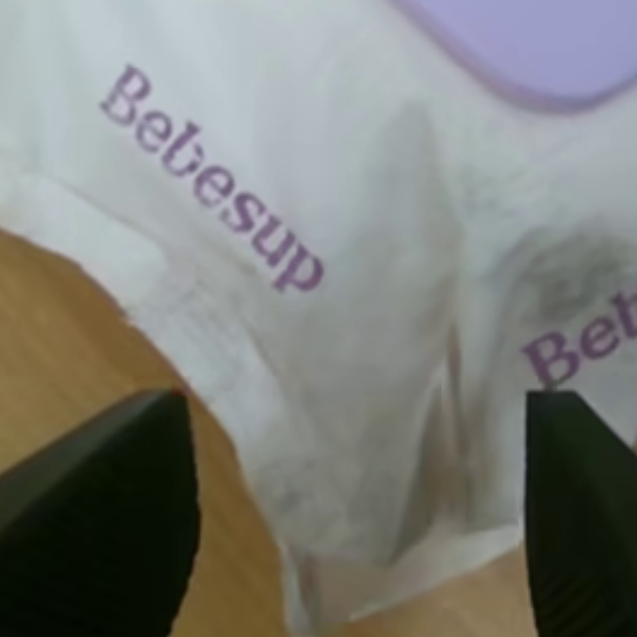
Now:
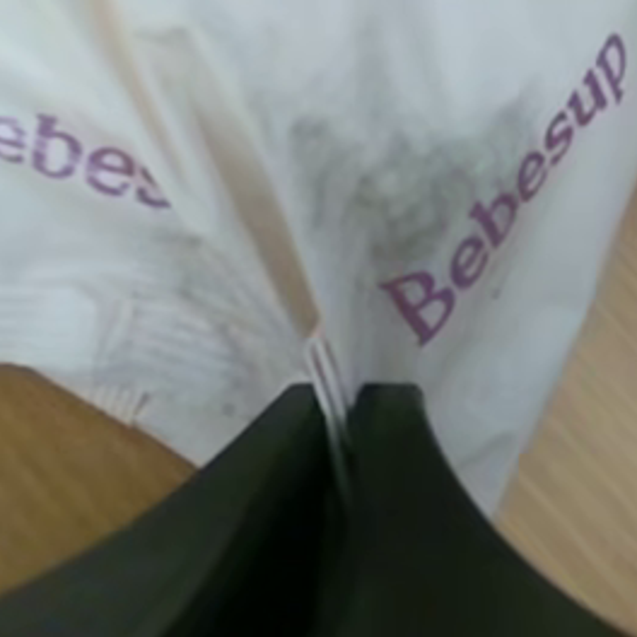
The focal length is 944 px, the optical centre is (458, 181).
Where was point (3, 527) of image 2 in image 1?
hidden
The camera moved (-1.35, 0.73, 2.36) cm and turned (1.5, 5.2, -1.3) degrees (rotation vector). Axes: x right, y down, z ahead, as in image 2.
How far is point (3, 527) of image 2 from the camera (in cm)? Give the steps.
In image 1: hidden, so can't triangulate
Estimated depth ≈ 13.3 cm
